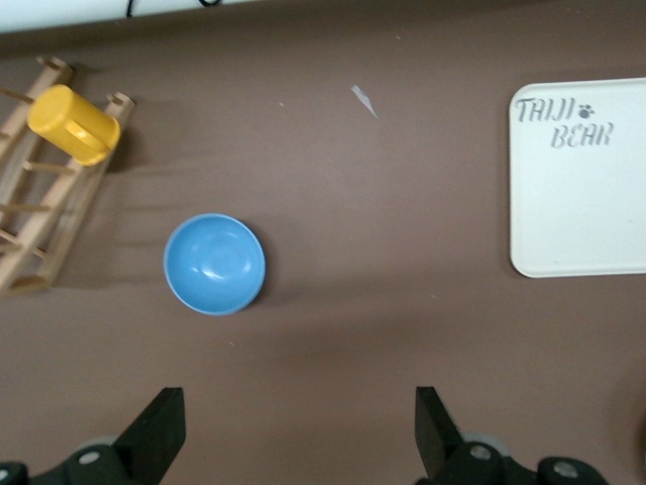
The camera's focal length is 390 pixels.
In the tool frame, what's the up-or-down component of the offset to the round blue bowl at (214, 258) from the tool axis? Use a full sentence.
On the wrist cam picture, the round blue bowl is away from where the fingers aim, vertically, by 1.2 centimeters up.
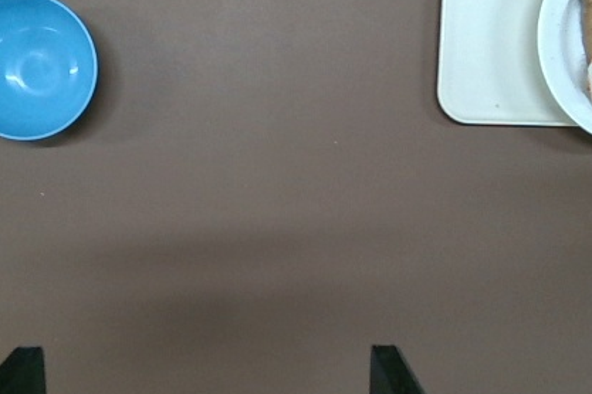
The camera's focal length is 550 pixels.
In the tool frame, what's the up-or-down component of the offset to the round blue bowl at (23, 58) from the tool axis? Use a full sentence.
On the wrist cam picture, the round blue bowl is away from where the fingers aim, vertically, by 11.8 centimeters up.
